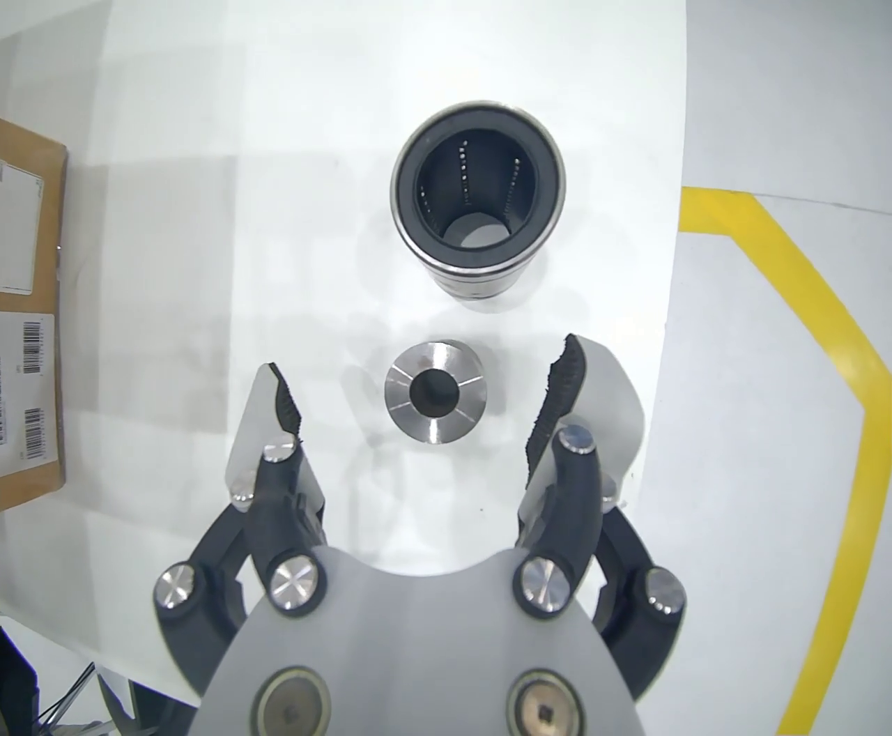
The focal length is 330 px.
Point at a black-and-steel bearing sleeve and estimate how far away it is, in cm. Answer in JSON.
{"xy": [478, 209], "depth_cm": 15.6}
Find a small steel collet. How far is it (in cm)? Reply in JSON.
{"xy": [433, 401], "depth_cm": 12.4}
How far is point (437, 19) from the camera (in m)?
0.154
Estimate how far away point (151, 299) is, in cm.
19.6
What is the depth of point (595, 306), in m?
0.153
